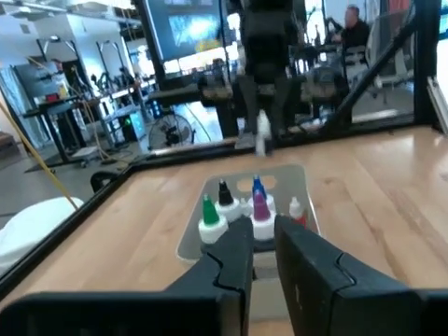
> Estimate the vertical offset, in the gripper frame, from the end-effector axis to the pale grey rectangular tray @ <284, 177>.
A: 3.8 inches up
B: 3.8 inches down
B
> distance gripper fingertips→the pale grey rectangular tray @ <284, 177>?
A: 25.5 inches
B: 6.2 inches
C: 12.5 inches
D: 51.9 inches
C
